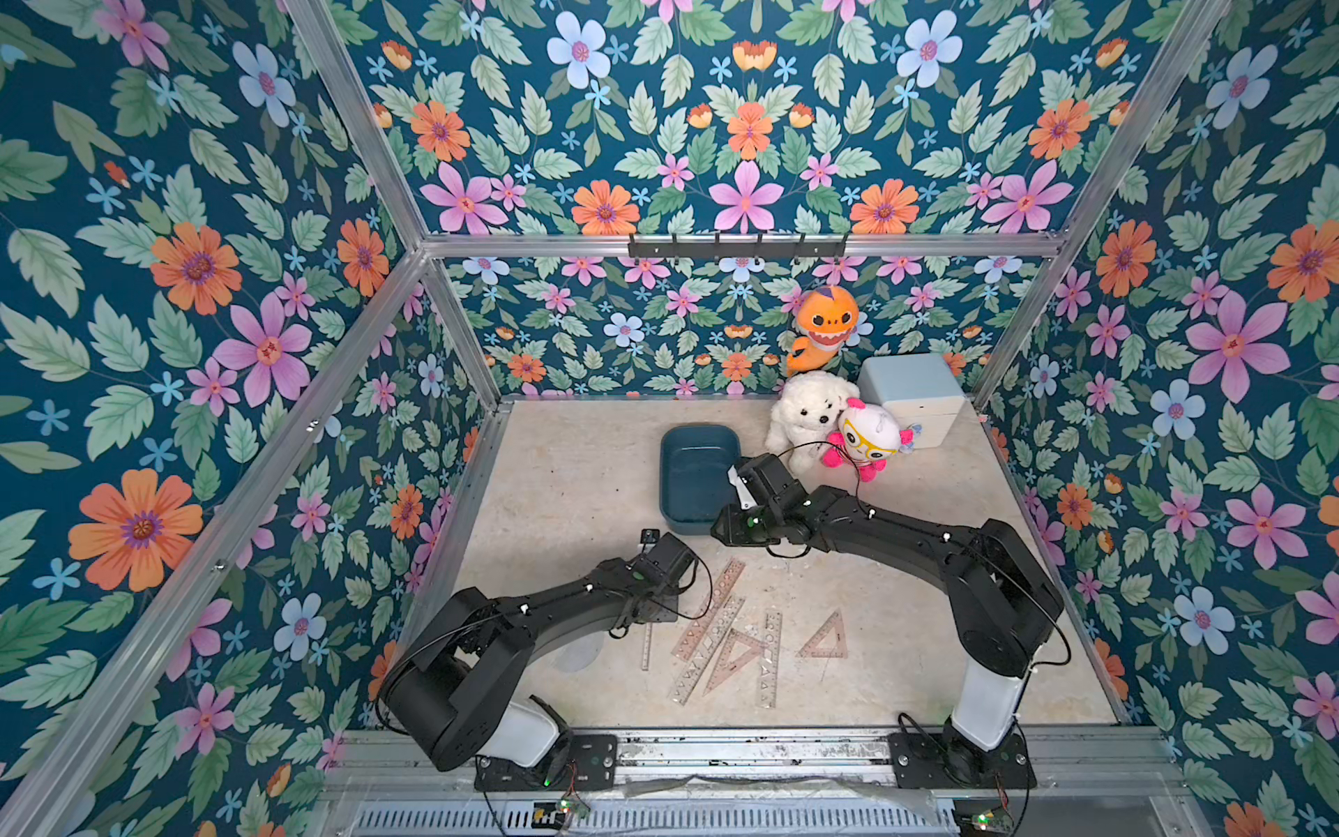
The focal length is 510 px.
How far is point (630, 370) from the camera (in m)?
1.21
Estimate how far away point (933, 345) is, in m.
1.16
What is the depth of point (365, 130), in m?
0.79
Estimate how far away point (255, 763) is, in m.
0.64
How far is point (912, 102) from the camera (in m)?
0.79
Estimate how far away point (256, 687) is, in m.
0.64
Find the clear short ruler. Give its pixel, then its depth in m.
(771, 637), 0.873 m
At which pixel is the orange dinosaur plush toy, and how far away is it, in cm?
(828, 315), 98.3 cm
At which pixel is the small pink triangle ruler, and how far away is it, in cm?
(829, 641), 87.3 cm
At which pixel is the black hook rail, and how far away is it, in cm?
(674, 250), 93.5 cm
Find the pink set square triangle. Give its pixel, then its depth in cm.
(740, 649), 86.1 cm
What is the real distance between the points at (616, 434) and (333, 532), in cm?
55.0
